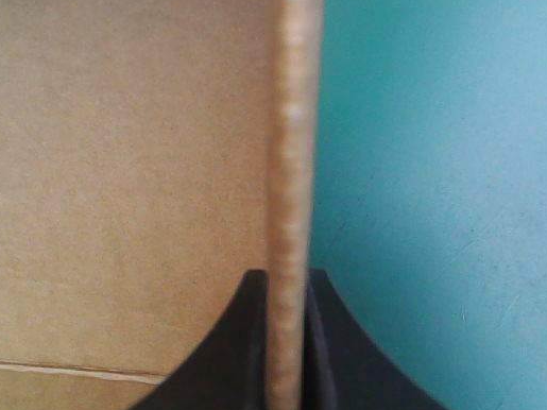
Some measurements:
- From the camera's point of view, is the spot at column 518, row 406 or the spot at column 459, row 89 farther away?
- The spot at column 459, row 89
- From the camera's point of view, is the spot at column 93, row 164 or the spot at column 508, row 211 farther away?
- The spot at column 508, row 211
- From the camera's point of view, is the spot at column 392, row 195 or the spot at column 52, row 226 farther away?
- The spot at column 392, row 195
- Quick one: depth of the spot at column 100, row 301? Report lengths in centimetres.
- Around 18 cm
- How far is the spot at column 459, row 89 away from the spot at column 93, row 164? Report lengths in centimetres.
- Around 30 cm
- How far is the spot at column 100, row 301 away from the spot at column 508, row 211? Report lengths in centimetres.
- Around 28 cm
